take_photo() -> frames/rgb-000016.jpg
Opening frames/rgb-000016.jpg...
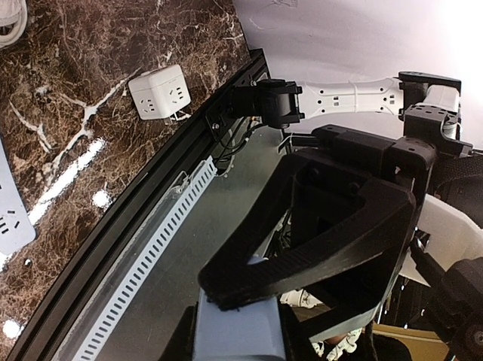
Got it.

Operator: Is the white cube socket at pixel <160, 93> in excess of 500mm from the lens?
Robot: no
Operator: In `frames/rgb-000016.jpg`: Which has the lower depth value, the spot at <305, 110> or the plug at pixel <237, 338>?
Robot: The closer one is the plug at pixel <237, 338>.
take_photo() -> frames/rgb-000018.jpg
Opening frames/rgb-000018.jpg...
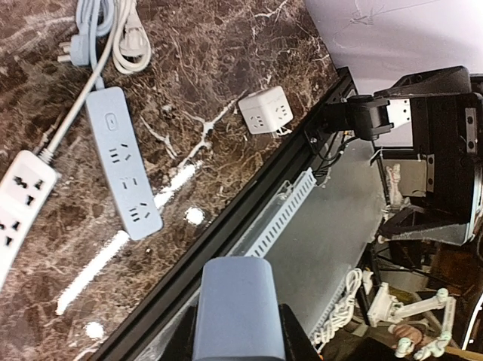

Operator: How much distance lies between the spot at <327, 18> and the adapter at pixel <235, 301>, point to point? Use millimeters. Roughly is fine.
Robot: Roughly 690mm.
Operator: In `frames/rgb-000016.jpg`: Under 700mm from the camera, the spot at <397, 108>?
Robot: yes
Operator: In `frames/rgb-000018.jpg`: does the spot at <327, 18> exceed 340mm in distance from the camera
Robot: yes
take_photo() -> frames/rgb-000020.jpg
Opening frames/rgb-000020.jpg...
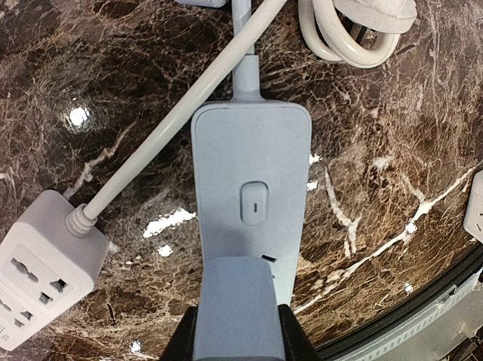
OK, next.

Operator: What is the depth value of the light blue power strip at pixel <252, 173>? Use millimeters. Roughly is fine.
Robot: 94mm or so.
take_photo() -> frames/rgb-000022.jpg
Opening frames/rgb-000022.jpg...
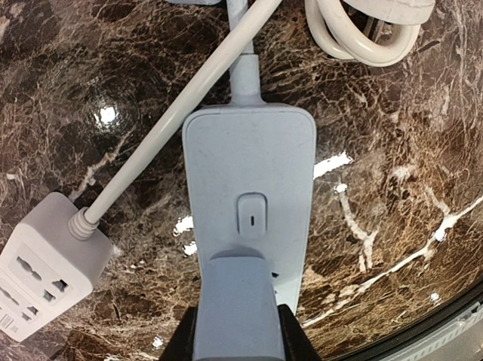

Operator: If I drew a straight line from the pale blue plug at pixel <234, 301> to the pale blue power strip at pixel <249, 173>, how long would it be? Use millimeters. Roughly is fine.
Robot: It's about 42mm.
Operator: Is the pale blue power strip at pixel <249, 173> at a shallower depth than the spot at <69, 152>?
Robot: yes
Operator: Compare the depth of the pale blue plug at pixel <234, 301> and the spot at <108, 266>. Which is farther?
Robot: The spot at <108, 266>, I'd say.
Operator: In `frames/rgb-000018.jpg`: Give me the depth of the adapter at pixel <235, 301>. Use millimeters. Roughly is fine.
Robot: It's roughly 75mm from the lens.
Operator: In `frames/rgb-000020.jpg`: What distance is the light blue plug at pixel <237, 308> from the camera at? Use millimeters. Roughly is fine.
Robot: Its depth is about 73mm.
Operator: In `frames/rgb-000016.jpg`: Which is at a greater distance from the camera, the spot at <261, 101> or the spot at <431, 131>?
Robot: The more distant is the spot at <261, 101>.
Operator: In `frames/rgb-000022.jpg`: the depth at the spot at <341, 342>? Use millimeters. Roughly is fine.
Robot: Around 178mm.
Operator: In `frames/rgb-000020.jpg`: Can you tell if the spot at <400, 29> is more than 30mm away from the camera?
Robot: yes
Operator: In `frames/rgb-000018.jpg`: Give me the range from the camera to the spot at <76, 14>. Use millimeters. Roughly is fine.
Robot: Its depth is about 221mm.
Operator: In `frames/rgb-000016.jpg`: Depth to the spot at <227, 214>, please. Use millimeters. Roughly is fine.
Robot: 558mm.
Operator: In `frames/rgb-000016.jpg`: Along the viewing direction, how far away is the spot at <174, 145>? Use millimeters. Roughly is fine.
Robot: Approximately 399mm.
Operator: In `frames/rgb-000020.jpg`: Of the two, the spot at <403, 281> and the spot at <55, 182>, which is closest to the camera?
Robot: Going with the spot at <55, 182>.
